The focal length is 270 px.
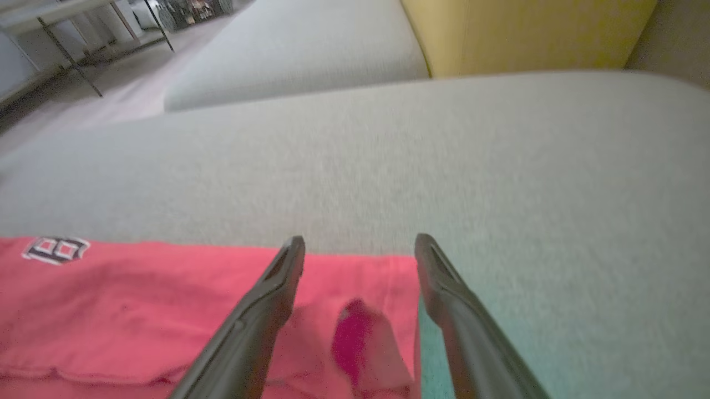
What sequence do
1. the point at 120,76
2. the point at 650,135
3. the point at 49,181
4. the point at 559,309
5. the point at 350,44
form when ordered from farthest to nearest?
the point at 120,76, the point at 350,44, the point at 49,181, the point at 650,135, the point at 559,309

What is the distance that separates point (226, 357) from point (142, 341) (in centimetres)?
12.1

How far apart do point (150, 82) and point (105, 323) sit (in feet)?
6.875

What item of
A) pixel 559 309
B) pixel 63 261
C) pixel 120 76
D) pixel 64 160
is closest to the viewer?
pixel 559 309

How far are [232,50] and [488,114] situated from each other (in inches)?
22.47

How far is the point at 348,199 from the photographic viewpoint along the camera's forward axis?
208 mm

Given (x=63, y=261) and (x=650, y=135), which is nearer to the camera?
(x=63, y=261)

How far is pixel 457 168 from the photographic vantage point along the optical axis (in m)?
0.215

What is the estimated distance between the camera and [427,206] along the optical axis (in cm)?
19.5

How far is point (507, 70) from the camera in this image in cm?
43.7

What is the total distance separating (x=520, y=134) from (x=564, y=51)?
31.6cm

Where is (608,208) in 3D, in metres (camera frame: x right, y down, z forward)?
(0.169, -0.009, 0.177)

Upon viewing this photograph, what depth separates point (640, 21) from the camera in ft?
1.242

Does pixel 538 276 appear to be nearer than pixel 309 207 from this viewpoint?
Yes

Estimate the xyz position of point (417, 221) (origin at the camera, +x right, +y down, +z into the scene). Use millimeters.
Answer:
(43, 0, 187)

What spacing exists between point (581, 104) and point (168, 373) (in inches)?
15.38

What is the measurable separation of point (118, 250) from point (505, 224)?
0.251 metres

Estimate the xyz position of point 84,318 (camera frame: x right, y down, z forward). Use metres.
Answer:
(-0.159, 0.057, 0.153)

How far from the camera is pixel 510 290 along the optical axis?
0.500 ft

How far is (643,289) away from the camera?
143 millimetres

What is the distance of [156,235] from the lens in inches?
8.33

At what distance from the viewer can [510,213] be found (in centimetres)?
18.3
